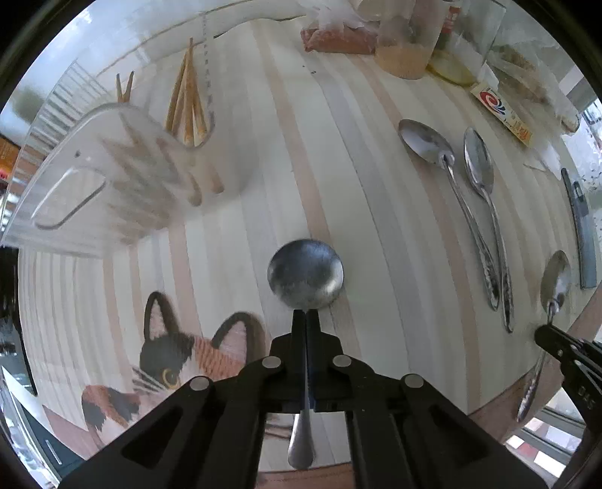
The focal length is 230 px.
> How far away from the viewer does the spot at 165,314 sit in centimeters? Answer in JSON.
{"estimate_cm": 14.7}
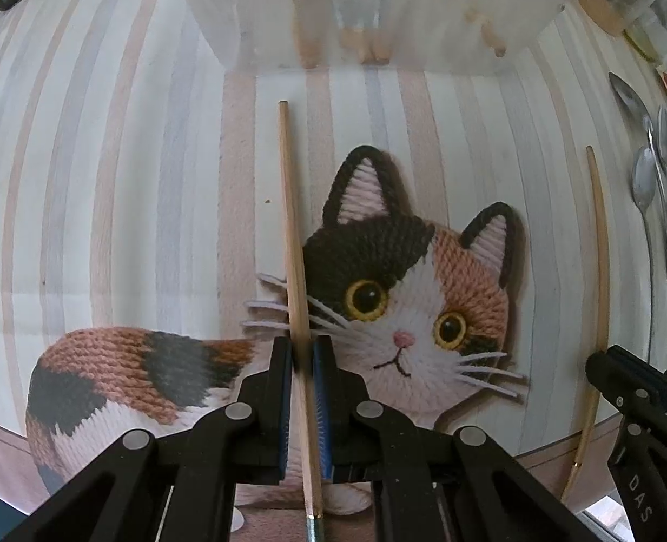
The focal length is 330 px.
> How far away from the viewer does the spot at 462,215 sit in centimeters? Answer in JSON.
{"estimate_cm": 13.7}
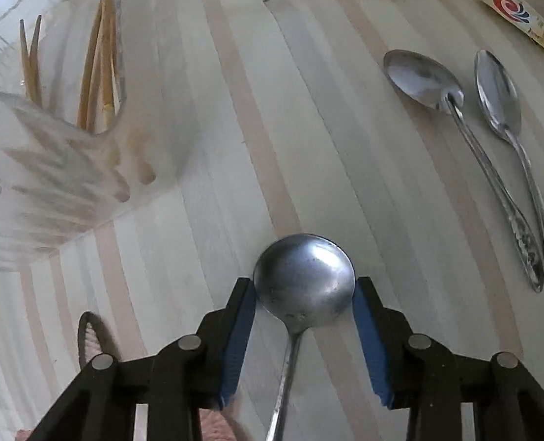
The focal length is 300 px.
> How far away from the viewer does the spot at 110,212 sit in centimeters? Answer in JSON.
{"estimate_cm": 15.6}
